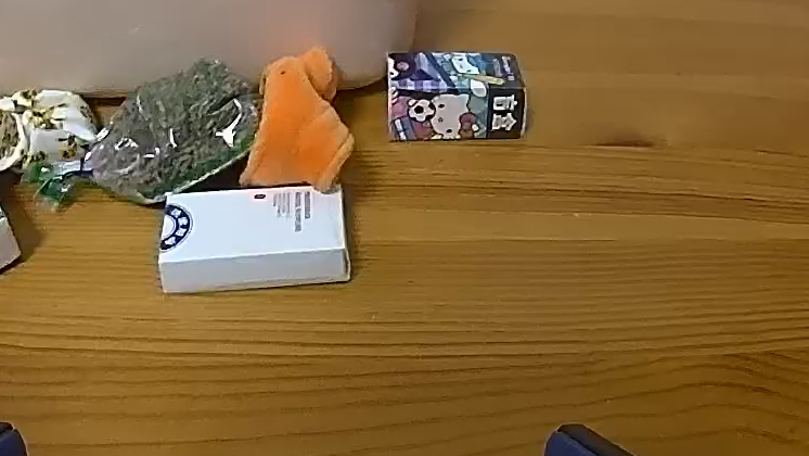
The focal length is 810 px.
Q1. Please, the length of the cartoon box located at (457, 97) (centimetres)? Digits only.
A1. 5.3

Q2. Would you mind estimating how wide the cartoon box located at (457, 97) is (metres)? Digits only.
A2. 0.034

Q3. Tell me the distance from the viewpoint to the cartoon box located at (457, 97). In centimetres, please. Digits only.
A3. 28.8

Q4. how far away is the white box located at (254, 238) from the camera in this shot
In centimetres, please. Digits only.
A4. 25.5

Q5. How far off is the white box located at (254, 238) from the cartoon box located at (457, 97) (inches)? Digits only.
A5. 3.7

